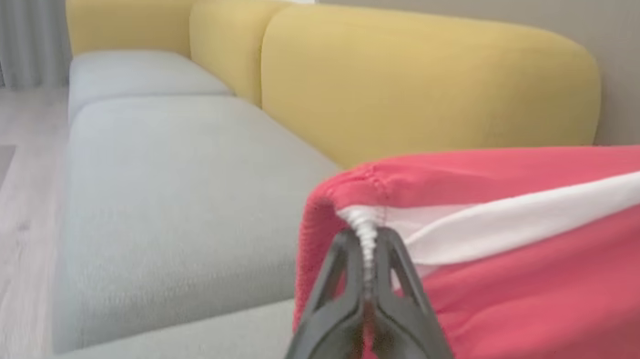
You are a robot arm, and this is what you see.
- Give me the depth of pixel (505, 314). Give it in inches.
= 4.6
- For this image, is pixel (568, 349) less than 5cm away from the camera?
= no
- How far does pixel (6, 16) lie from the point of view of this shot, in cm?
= 312.9
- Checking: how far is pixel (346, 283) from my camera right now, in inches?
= 3.3
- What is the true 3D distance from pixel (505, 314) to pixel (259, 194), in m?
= 0.709
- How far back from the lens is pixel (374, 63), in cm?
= 95.9
